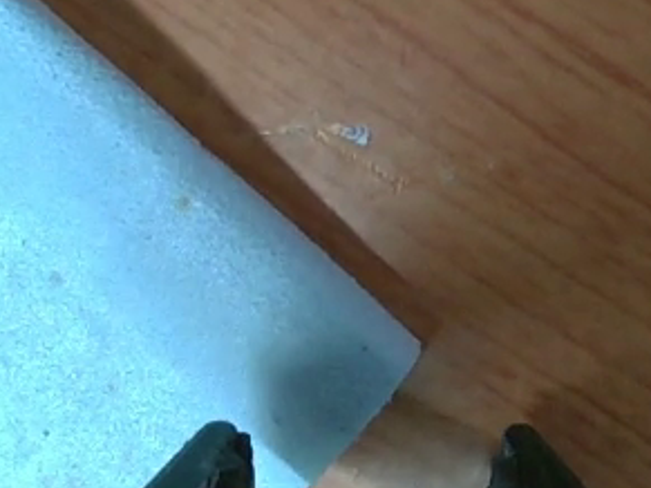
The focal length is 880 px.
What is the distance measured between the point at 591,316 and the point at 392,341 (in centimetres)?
2.1

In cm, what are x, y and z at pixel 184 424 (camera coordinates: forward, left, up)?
(11.1, 1.7, -2.2)

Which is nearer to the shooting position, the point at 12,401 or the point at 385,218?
the point at 385,218

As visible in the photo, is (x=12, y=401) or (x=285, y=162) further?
(x=12, y=401)

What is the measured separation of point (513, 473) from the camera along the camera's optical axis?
8.8 cm

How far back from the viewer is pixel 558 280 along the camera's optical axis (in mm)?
91

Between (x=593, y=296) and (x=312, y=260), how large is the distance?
1.20 inches

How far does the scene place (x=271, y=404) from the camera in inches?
4.12

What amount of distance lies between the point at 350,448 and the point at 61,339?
3.9cm

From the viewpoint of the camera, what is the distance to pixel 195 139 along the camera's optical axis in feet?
0.327

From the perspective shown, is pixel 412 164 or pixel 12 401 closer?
pixel 412 164

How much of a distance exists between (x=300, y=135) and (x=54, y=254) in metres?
0.036

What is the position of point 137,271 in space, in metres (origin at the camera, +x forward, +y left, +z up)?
(0.105, 0.022, -0.003)

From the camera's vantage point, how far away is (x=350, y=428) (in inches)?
4.01

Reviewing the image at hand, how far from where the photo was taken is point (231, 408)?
107mm

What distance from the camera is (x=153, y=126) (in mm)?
99

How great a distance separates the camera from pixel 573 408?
95 mm

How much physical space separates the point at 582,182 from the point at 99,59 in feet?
0.181

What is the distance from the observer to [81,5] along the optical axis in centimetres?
9.9

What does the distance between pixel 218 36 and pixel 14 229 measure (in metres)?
0.037

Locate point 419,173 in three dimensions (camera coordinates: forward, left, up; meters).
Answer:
(0.093, -0.010, 0.008)
